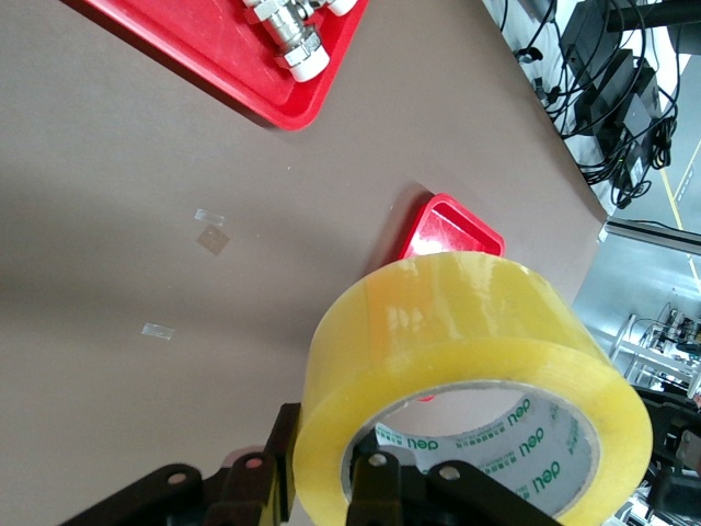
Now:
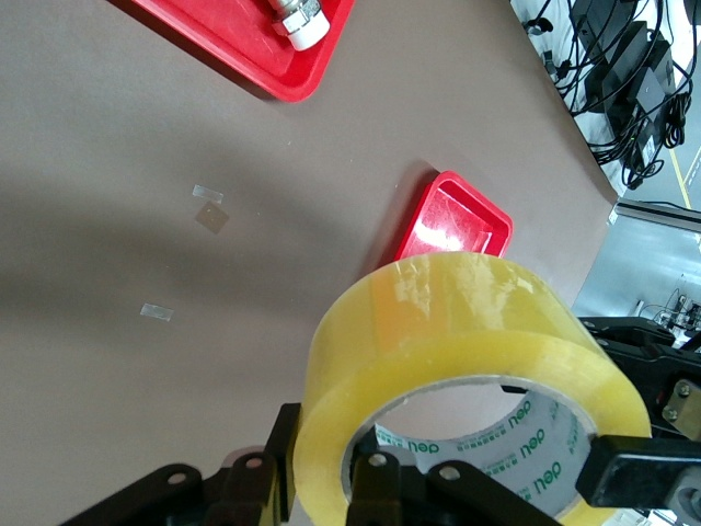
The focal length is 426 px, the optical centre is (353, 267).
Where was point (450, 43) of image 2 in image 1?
[444, 71]
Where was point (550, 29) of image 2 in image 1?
[540, 57]
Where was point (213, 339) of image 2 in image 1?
[211, 357]
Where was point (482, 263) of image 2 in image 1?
moved
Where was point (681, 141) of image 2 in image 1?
[668, 163]
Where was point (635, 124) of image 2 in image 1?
[623, 147]
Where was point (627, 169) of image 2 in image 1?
[616, 189]
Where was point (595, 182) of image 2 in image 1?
[585, 202]
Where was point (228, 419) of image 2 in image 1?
[224, 435]
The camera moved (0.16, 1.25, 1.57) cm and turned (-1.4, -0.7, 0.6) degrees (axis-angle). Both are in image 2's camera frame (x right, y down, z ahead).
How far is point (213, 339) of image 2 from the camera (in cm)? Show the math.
Same point in image 1: (211, 357)
Lens distortion: small
Without the rotation = (211, 357) rotated by (1.4, 0.7, -0.6) degrees = (218, 347)
Disparity in y = 347 - 339 = 8 px, too small to triangulate
Depth by eye ~ 49.8 cm
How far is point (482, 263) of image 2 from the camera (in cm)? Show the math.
Same point in image 1: it moved, so can't triangulate
Depth by eye ~ 13.9 cm
